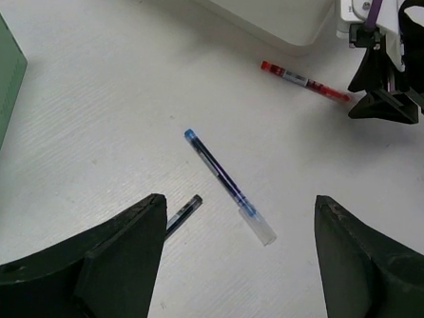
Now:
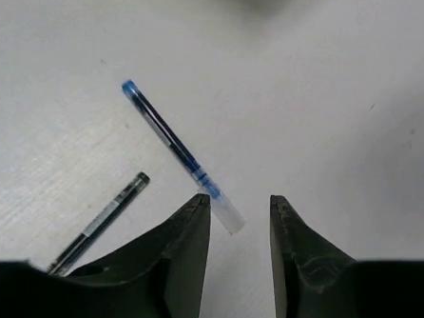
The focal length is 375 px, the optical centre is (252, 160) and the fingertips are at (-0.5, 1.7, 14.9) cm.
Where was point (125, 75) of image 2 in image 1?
[186, 126]
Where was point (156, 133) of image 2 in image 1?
[208, 167]
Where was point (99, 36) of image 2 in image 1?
[170, 100]
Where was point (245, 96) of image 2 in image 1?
[277, 140]
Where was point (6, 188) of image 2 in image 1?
[104, 203]
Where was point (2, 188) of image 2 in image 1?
[101, 203]
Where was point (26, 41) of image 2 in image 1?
[121, 105]
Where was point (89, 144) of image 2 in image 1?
[161, 174]
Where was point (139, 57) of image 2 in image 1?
[197, 114]
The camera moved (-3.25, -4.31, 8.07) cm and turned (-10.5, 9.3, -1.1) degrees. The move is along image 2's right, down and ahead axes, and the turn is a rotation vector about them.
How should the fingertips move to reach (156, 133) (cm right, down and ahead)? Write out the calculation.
Match in image 1: (208, 167)
Lens distortion: small
With the camera's turn undone = (208, 167) rotated by (10.5, -9.3, 1.1) degrees = (144, 95)
Parallax in y = 95 - 133 = -38 px
Pixels from centre = 95 - 160 = -65 px
Depth = (focal length × move down - pixels from centre × move ahead) / parallax = (375 × (-4.31) - (-65) × 8.07) / (-38) = (-1616.25 - (-524.55)) / (-38) = -1091.7 / (-38) = 28.7 cm
Right of the camera = (x - centre x) × depth / focal length = (156 - 252) × 28.7 / 375 = -7.3 cm
Down from the camera = (y - centre y) × depth / focal length = (133 - 160) × 28.7 / 375 = -2.1 cm
From the fingertips = (right, down, depth) - fingertips = (-7.3, -2.1, 28.7) - (-0.5, 1.7, 14.9) = (-6.8, -3.8, 13.8) cm
Would closing now pinch that exact spot? no
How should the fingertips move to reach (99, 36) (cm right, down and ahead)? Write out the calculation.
Match in image 1: (170, 100)
Lens distortion: small
With the camera's turn undone = (170, 100) rotated by (10.5, -9.3, 1.1) degrees = (99, 19)
Parallax in y = 19 - 36 = -17 px
Pixels from centre = 19 - 160 = -141 px
Depth = (focal length × move down - pixels from centre × move ahead) / parallax = (375 × (-4.31) - (-141) × 8.07) / (-17) = (-1616.25 - (-1137.87)) / (-17) = -478.38 / (-17) = 28.1 cm
Right of the camera = (x - centre x) × depth / focal length = (99 - 252) × 28.1 / 375 = -11.5 cm
Down from the camera = (y - centre y) × depth / focal length = (36 - 160) × 28.1 / 375 = -9.3 cm
From the fingertips = (right, down, depth) - fingertips = (-11.5, -9.3, 28.1) - (-0.5, 1.7, 14.9) = (-11.0, -11.0, 13.2) cm
Would closing now pinch that exact spot? no
